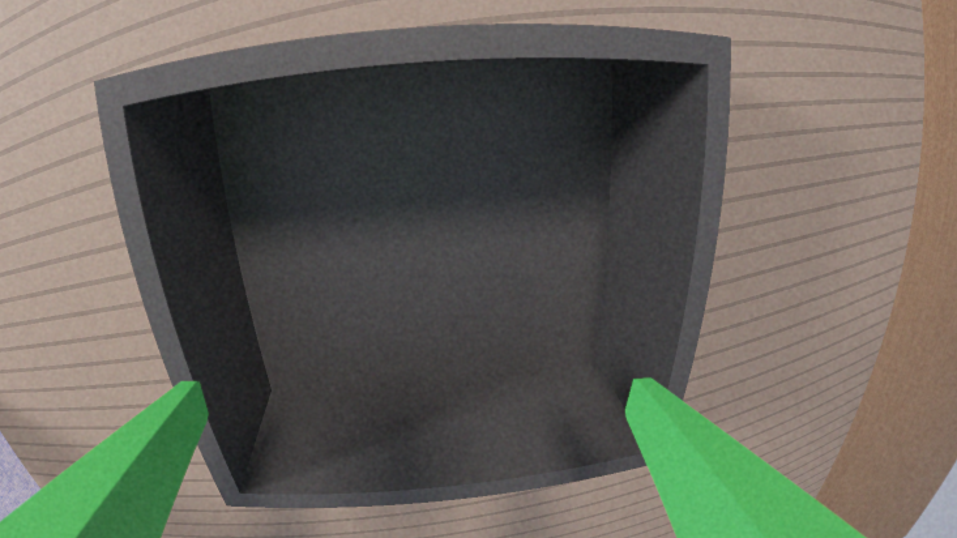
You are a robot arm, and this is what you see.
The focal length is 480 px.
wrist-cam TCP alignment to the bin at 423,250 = right by 0.3 centimeters, up by 0.7 centimeters
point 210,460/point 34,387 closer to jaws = point 210,460
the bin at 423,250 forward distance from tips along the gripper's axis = 7.6 centimeters
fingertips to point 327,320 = 8.5 centimeters
